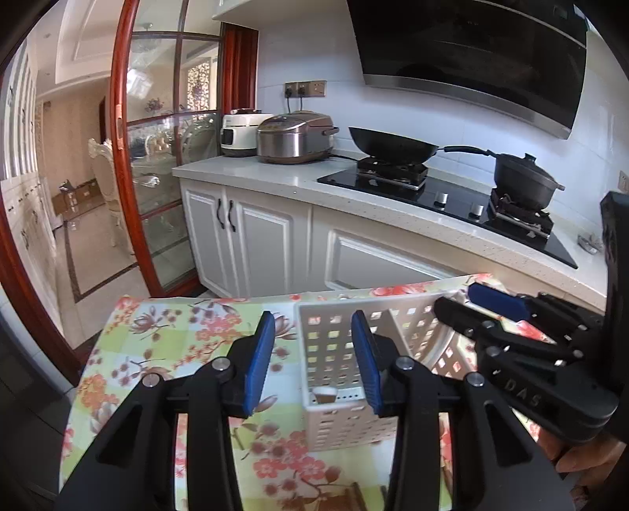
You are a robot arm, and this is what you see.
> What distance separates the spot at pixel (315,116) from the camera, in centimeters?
87.2
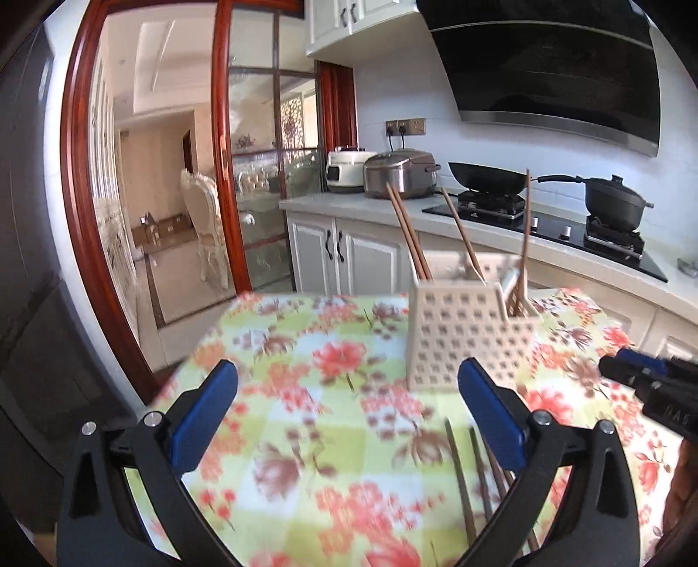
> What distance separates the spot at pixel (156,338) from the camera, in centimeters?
159.1
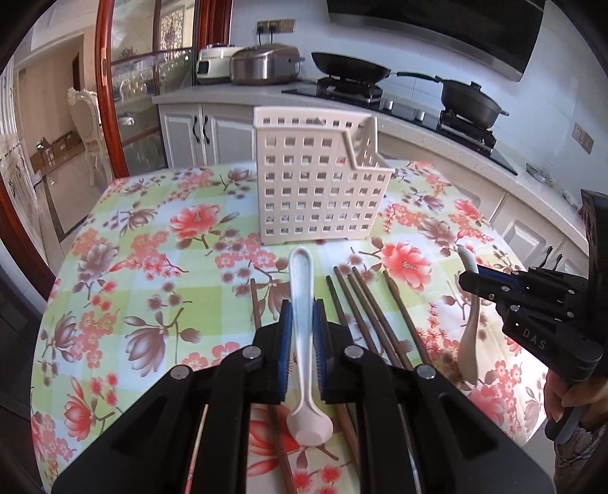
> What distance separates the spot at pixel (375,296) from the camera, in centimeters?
24.6
